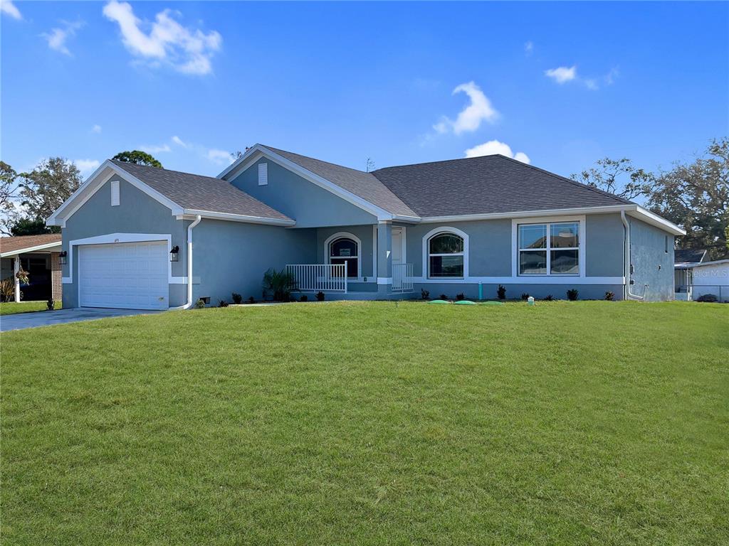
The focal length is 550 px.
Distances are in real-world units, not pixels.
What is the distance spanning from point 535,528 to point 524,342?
5.34 meters

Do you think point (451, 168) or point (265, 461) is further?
point (451, 168)

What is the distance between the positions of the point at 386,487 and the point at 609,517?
190cm

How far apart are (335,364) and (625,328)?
6195 mm

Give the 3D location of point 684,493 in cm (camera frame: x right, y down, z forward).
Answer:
(289, 199, 495)

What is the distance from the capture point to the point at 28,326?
42.2ft

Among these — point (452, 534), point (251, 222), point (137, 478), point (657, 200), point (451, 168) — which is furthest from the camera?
point (657, 200)

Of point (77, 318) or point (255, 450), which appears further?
point (77, 318)

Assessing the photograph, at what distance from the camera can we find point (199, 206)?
1619cm

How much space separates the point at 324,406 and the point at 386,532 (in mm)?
2459

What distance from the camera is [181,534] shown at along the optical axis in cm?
444

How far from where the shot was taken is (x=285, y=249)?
775 inches

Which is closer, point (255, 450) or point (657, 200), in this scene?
point (255, 450)

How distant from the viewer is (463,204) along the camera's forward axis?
19062 mm

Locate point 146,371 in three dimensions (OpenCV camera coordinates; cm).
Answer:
(-323, 146, 813)

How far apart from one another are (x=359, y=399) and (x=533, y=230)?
12337 mm

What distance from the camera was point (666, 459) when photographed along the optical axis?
219 inches

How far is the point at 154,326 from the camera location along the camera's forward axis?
431 inches

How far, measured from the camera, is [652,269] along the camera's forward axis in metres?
20.3

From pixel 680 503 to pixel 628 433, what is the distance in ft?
4.61

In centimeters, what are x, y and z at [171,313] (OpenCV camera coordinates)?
(-458, 97, 1302)

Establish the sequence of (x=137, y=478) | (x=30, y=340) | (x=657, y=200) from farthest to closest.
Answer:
(x=657, y=200) → (x=30, y=340) → (x=137, y=478)

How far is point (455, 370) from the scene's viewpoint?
7.97m
